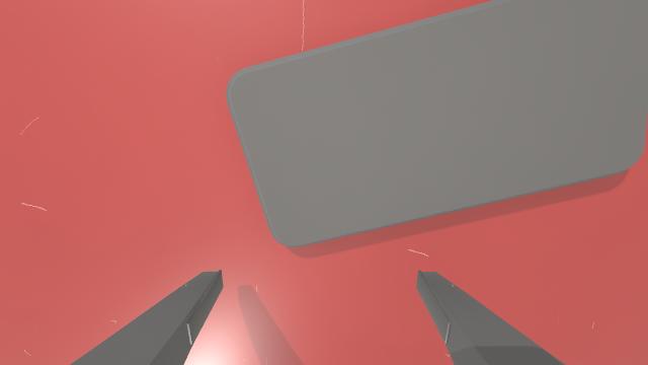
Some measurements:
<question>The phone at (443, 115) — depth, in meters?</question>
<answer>0.093 meters</answer>
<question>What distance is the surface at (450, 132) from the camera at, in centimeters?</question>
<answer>9.5 centimeters</answer>
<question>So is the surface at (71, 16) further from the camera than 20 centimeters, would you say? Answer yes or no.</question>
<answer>no</answer>
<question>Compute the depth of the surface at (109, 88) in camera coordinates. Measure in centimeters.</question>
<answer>9.7 centimeters</answer>
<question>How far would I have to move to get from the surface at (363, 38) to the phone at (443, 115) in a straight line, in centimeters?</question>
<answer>3.8 centimeters</answer>
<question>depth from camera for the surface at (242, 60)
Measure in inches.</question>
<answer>3.7 inches</answer>
